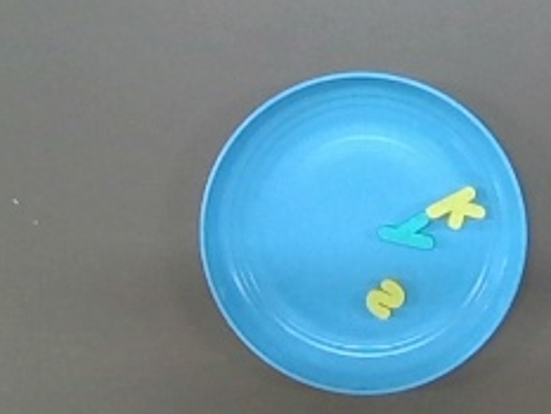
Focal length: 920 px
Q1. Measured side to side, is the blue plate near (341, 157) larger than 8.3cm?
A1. yes

